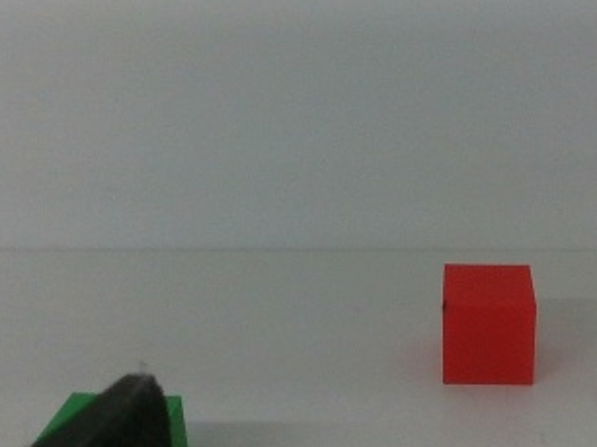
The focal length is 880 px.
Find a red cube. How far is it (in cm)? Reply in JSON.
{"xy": [488, 325], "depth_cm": 46.7}
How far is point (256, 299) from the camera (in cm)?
58.6
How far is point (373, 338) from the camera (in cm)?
53.7
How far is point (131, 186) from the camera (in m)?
0.661
